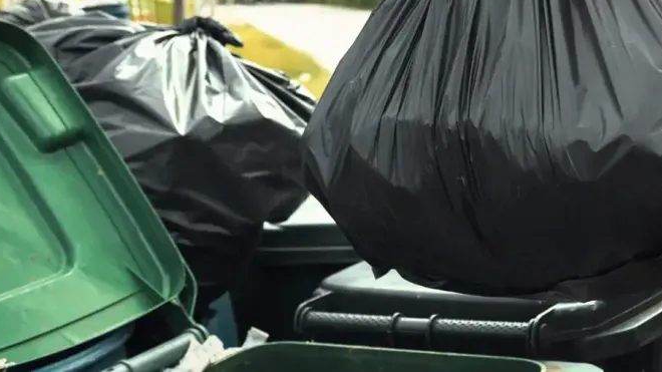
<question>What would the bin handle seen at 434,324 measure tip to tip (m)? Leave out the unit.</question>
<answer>0.47</answer>
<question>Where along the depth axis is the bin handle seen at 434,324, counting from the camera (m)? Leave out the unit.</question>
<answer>2.00</answer>
